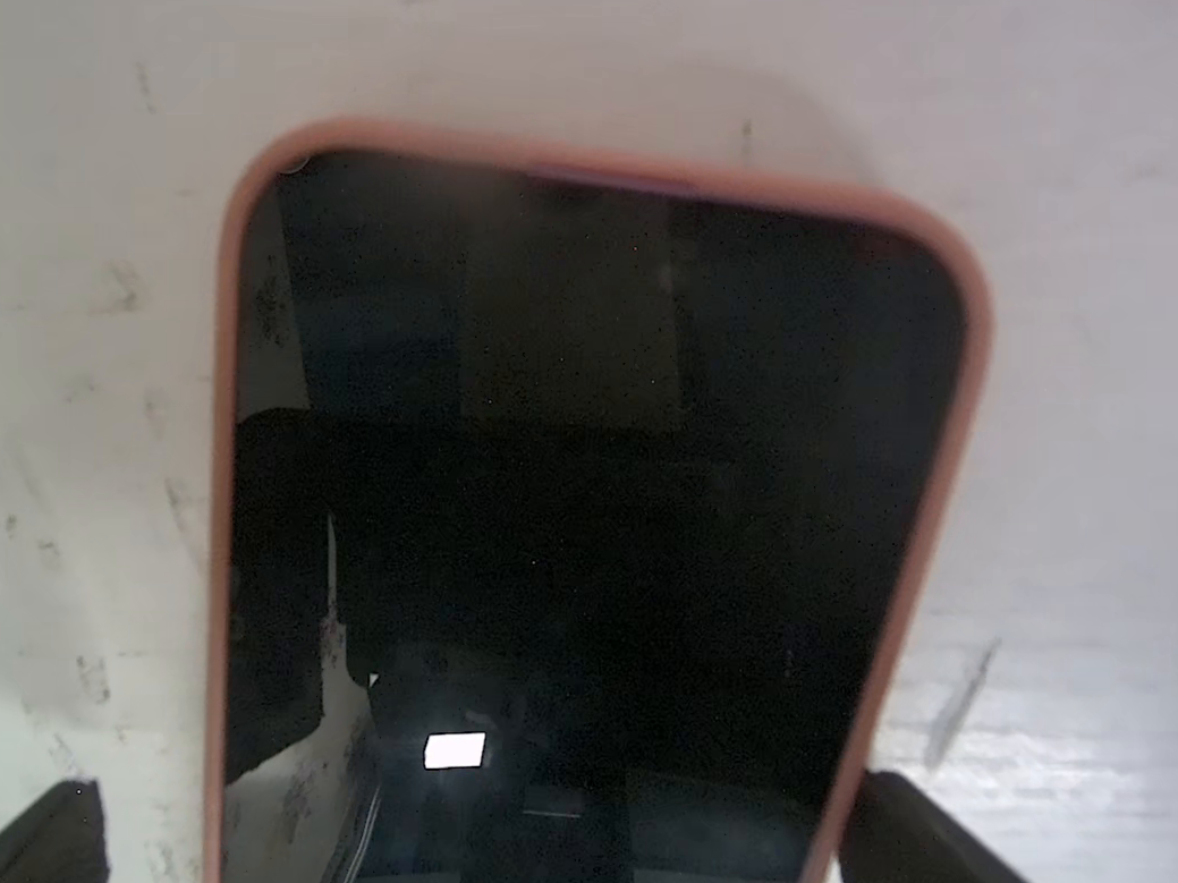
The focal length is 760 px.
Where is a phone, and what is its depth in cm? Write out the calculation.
Position in the image: (595, 392)
Endpoints: (212, 597), (910, 613)
Size in the image = √((910 − 212)² + (613 − 597)²) = 698 px
Real size ≈ 7.5 cm
Depth = focal length × real size ÷ size in the image = 760 × 7.5 ÷ 698 = 8.2 cm
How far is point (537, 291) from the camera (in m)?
0.073
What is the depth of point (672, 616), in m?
0.082
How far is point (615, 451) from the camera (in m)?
0.078
